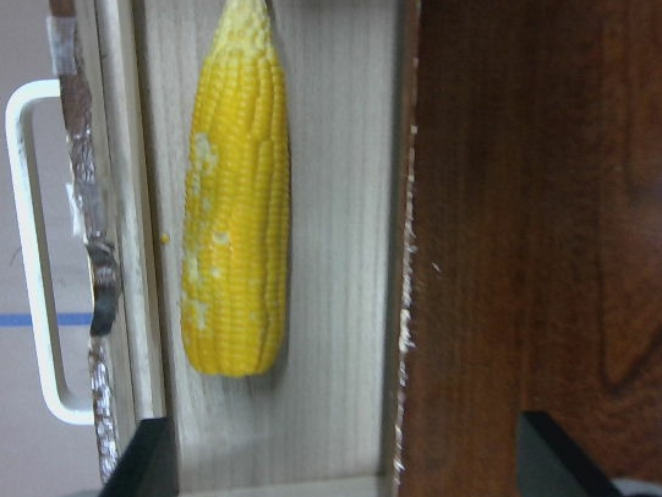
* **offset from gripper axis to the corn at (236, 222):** left by 3.8 centimeters and up by 4.9 centimeters
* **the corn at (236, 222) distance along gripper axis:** 8.5 centimeters
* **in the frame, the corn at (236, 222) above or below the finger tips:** above
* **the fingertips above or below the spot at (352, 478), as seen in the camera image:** above
